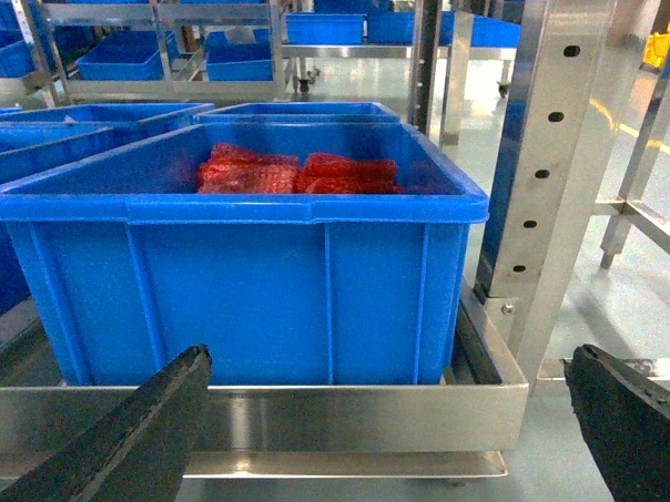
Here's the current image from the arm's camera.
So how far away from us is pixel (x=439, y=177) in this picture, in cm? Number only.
37.9

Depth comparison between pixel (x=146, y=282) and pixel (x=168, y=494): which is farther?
pixel (x=146, y=282)

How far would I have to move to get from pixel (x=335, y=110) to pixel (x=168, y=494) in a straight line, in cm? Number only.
113.3

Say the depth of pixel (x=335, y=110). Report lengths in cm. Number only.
114.1

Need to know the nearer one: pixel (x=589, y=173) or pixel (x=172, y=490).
pixel (x=172, y=490)

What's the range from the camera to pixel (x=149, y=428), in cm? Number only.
7.4

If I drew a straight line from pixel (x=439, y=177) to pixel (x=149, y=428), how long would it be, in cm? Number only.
34.0

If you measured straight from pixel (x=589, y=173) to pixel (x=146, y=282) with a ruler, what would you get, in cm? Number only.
39.9

